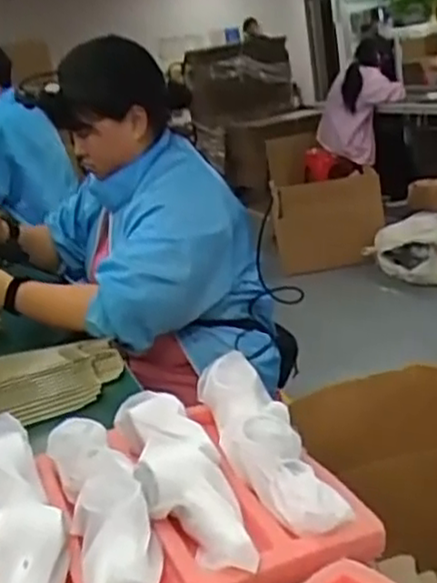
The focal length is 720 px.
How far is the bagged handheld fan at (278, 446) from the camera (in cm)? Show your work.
Endpoints: (214, 362), (325, 533)
Real size ~ 21.3 cm
Size in the image = sqrt((325 - 214)**2 + (533 - 362)**2) = 204 px
Distance from the camera = focal length * real size / size in the image = 720 * 21.3 / 204 = 75.2 cm
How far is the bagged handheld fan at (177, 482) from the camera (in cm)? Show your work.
Endpoints: (147, 391), (219, 569)
Real size ~ 18.8 cm
Size in the image = sqrt((219 - 147)**2 + (569 - 391)**2) = 192 px
Distance from the camera = focal length * real size / size in the image = 720 * 18.8 / 192 = 70.5 cm
